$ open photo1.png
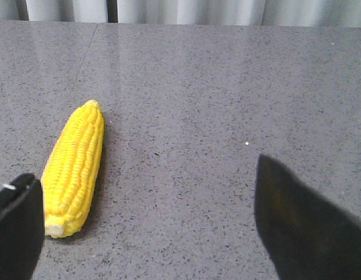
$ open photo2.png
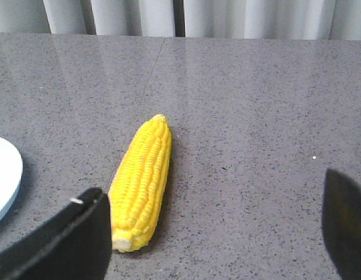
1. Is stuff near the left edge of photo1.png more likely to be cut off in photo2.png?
No.
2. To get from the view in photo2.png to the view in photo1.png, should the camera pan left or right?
Right.
